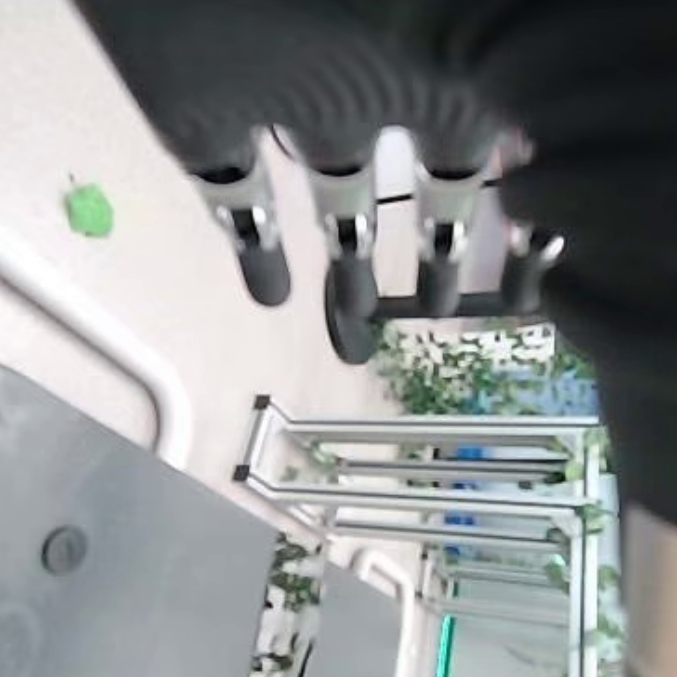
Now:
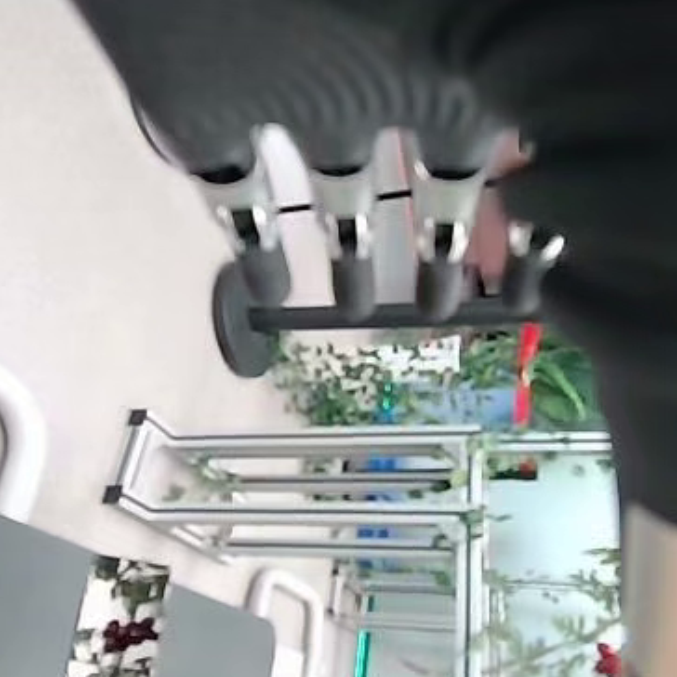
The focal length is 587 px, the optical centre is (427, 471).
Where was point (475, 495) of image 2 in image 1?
[591, 489]
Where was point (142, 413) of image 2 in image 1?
[266, 399]
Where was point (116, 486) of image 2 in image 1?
[244, 466]
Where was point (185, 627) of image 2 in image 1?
[335, 604]
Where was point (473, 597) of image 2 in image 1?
[588, 593]
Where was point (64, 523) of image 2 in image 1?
hidden
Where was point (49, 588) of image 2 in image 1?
[245, 562]
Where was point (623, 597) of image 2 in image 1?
on the gripper
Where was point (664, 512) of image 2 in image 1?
on the gripper
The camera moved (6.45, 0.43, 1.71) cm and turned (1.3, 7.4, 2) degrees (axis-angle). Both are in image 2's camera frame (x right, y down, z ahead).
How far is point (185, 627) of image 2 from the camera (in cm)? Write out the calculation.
Same point in image 1: (335, 604)
Lens distortion: small
Without the rotation = (335, 604) rotated by (-1.3, -7.4, -2) degrees = (260, 627)
Disparity in x = 260 - 185 = 75 px
Pixels from centre = 260 - 427 = -167 px
Depth = (focal length * move right - pixels from centre * move ahead) / disparity = (587 * 6.45 - (-167) * 1.71) / 75 = (3786.15 - (-285.57)) / 75 = 4071.72 / 75 = 54.3 cm
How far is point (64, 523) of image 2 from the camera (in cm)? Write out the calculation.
Same point in image 1: hidden, so can't triangulate
Depth by eye ~ 100.8 cm
